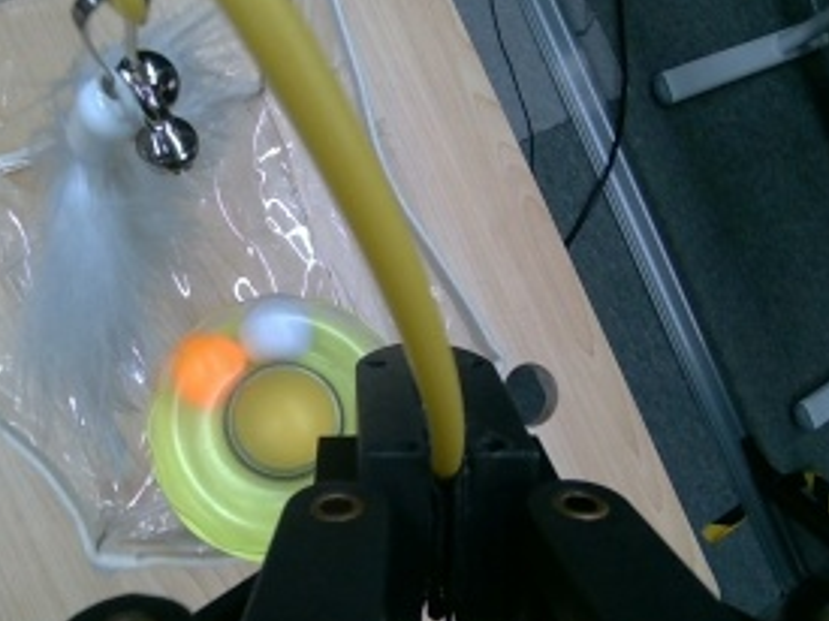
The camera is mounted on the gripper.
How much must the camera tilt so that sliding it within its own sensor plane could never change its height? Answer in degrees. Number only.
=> 23
